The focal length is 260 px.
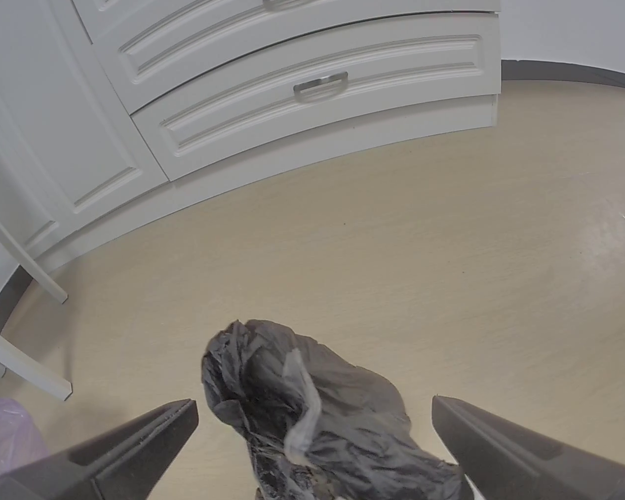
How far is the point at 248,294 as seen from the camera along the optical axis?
12.96 inches

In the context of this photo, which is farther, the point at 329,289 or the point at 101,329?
the point at 101,329

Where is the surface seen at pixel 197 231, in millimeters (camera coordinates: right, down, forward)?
(-243, -42, 514)

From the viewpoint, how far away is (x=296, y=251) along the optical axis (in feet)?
1.201

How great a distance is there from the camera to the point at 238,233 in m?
0.453

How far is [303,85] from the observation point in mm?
458

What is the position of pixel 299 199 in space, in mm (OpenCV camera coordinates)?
(-24, -95, 479)

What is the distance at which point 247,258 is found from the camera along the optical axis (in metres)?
0.389

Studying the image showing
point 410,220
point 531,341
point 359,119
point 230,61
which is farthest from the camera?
point 359,119

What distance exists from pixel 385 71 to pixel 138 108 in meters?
0.511

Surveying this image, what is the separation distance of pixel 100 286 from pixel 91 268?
0.542 feet

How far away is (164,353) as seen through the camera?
0.961ft

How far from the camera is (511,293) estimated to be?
0.222m

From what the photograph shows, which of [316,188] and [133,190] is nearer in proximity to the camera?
[316,188]

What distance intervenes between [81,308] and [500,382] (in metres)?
0.754

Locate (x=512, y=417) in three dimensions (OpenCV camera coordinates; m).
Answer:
(0.160, 0.128, 0.144)

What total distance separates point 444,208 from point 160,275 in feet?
1.638

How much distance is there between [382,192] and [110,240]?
0.800 m

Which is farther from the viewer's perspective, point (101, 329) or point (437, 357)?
point (101, 329)

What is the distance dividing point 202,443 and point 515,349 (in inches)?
12.12

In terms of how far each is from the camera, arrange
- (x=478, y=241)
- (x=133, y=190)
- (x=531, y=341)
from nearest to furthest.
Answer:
1. (x=531, y=341)
2. (x=478, y=241)
3. (x=133, y=190)

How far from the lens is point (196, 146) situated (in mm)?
526

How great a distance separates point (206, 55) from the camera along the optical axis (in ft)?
1.307
